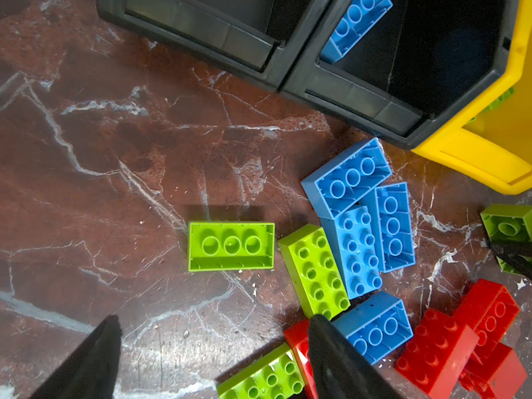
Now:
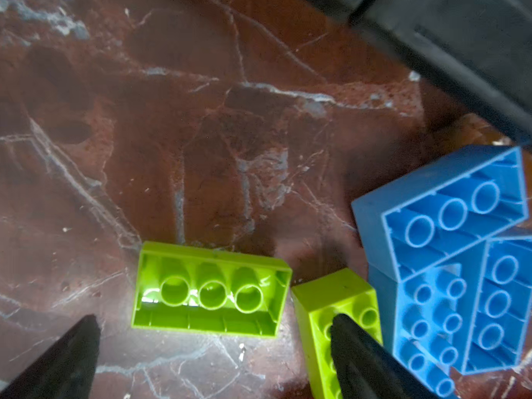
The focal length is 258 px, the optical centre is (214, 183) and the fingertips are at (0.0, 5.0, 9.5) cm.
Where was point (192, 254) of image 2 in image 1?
[217, 223]
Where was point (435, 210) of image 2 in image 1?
[343, 176]
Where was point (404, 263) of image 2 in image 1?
[334, 208]
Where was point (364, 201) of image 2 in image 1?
[306, 179]
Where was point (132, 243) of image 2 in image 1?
[180, 225]
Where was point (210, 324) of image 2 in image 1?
[234, 265]
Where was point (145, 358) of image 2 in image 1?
[195, 302]
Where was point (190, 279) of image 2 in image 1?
[218, 238]
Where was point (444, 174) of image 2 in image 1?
[342, 157]
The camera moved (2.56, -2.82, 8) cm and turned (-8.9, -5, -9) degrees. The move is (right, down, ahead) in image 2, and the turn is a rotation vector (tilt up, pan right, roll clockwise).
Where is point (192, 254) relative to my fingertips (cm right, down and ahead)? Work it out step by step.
Match in image 1: (217, 223)
Lens distortion: small
Corrected for the turn = (217, 223) rotated by (8.9, 5, 9) degrees = (236, 185)
Shift in y = 185 - 254 = -69 px
Pixels from centre = 185 - 183 = 2 px
Depth = (focal length * move down - pixels from centre * move ahead) / shift = (258 * (-2.82) - 2 * 8) / (-69) = (-727.56 - 16) / (-69) = -743.56 / (-69) = 10.8 cm
Right of the camera ≈ -0.9 cm
Down from the camera ≈ 2.8 cm
From the fingertips = (right, down, depth) - fingertips = (-0.9, 2.8, 10.8) - (0.0, 5.0, 9.5) = (-0.9, -2.2, 1.3) cm
If I closed now, would that point be between the fingertips? no
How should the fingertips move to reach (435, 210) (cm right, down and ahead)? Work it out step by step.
Match in image 1: (343, 176)
Lens distortion: small
Corrected for the turn = (343, 176) rotated by (8.9, 5, 9) degrees = (377, 158)
Shift in x = 377 - 435 = -58 px
Pixels from centre = 377 - 214 = 163 px
Depth = (focal length * move right - pixels from centre * move ahead) / shift = (258 * 2.56 - 163 * 8) / (-58) = (660.48 - 1304) / (-58) = -643.52 / (-58) = 11.1 cm
Right of the camera = (x - centre x) * depth / focal length = (435 - 214) * 11.1 / 258 = 9.5 cm
Down from the camera = (y - centre y) * depth / focal length = (210 - 183) * 11.1 / 258 = 1.2 cm
From the fingertips = (right, down, depth) - fingertips = (9.5, 1.2, 11.1) - (0.0, 5.0, 9.5) = (9.5, -3.8, 1.6) cm
If I closed now, would that point be between the fingertips? no
